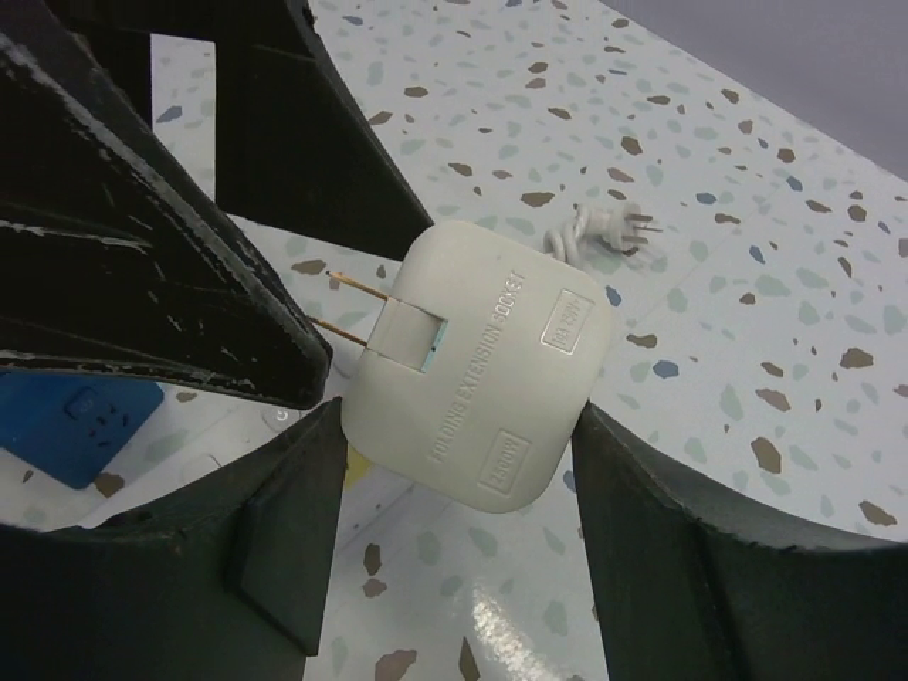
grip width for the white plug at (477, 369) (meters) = 0.054
